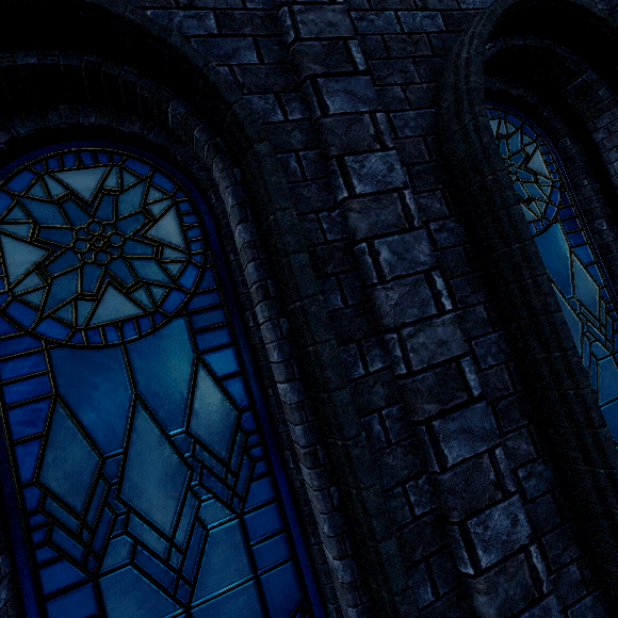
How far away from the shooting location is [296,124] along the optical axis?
6.21 ft

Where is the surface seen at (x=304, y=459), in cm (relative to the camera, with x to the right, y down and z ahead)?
(-2, 69, 156)

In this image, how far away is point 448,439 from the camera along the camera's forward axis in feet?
5.68

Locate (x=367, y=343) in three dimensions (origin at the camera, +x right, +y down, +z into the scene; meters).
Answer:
(0.30, 0.18, 1.77)

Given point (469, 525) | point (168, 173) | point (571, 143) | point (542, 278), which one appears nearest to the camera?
point (469, 525)

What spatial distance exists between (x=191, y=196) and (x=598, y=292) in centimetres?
322

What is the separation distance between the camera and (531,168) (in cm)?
291

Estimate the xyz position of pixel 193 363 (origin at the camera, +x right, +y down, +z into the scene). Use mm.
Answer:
(-651, 308, 1892)

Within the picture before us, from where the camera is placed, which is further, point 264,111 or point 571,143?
point 571,143

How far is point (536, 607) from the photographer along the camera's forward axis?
1.70 m

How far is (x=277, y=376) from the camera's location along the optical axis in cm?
165

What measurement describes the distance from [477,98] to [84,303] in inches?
95.6

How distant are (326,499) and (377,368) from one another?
2.14 feet

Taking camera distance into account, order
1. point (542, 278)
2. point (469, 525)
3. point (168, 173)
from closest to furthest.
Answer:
point (469, 525)
point (542, 278)
point (168, 173)

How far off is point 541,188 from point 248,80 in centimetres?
251

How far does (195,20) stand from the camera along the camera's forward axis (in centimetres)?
183

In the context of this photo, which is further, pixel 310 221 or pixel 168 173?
pixel 168 173

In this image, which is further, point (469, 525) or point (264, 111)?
point (264, 111)

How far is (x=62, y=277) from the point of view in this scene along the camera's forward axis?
70.1 inches

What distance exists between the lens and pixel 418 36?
2.27 meters

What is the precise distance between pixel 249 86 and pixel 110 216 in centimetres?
107

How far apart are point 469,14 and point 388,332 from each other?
242 cm

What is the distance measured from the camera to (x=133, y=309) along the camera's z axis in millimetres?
1853
